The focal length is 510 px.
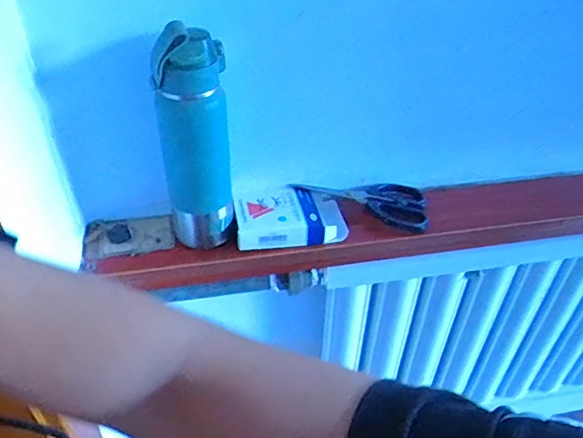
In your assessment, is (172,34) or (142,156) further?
(142,156)

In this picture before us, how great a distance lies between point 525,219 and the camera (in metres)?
0.752

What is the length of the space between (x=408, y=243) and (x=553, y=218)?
0.793 feet

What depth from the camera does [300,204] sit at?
0.697 m

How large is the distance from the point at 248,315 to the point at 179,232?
0.227 m

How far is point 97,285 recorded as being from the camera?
253 mm

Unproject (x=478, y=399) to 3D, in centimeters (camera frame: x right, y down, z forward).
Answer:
(44.1, 42.4, 119.6)

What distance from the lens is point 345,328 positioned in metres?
0.869

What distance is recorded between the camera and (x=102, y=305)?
0.247 m

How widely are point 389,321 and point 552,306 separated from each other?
363mm

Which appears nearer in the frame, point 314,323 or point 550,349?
point 314,323

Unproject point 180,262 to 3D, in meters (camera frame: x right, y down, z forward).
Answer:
(-0.143, 0.056, 0.651)

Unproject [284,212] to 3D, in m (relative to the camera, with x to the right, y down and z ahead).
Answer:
(-0.009, -0.008, 0.677)

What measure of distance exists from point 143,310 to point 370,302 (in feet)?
2.114

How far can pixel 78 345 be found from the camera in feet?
0.774

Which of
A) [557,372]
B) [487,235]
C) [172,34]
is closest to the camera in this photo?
[172,34]

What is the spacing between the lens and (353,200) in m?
0.722

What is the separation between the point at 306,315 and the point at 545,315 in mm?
529

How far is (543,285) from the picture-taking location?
3.102 feet

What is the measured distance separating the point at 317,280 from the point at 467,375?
0.565 metres

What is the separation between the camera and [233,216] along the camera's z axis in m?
0.669

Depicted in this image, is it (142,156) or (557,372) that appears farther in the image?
(557,372)

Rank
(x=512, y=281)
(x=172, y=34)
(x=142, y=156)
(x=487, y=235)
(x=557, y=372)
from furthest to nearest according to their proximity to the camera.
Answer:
(x=557, y=372)
(x=512, y=281)
(x=487, y=235)
(x=142, y=156)
(x=172, y=34)
